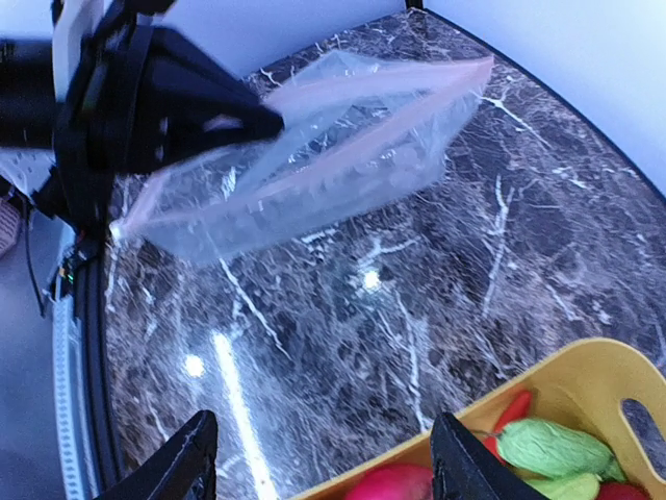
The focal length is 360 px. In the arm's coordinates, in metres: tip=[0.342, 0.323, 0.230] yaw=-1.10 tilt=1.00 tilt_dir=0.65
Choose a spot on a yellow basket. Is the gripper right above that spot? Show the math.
Yellow basket: pixel (581, 385)
Where the gripper would land: (393, 435)
Error right in the picture ≈ 0.152 m
Error up in the picture ≈ 0.014 m
Picture right, in the arm's axes = (cos(yaw), sin(yaw)) = (cos(-1.10), sin(-1.10)) = (0.454, -0.891)
Picture up, in the arm's axes = (-sin(yaw), cos(yaw)) = (0.891, 0.454)
Move = error right × picture right + error up × picture up = 0.152 × (0.454, -0.891) + 0.014 × (0.891, 0.454) = (0.081, -0.129) m
Goal = tip + move = (0.342, 0.323) + (0.081, -0.129) = (0.423, 0.194) m
Length of the move = √(0.081² + (-0.129)²) = 0.152 m
Lined up (within 0.02 m)? 0.152 ≥ 0.02, so no
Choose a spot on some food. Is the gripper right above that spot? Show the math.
Food: pixel (537, 445)
Where the gripper would land: (393, 435)
Error right in the picture ≈ 0.106 m
Error up in the picture ≈ -0.021 m
Picture right, in the arm's axes = (cos(yaw), sin(yaw)) = (cos(-1.10), sin(-1.10)) = (0.454, -0.891)
Picture up, in the arm's axes = (-sin(yaw), cos(yaw)) = (0.891, 0.454)
Move = error right × picture right + error up × picture up = 0.106 × (0.454, -0.891) + (-0.021) × (0.891, 0.454) = (0.029, -0.104) m
Goal = tip + move = (0.342, 0.323) + (0.029, -0.104) = (0.371, 0.219) m
Length of the move = √(0.029² + (-0.104)²) = 0.108 m
Lined up (within 0.02 m)? 0.108 ≥ 0.02, so no
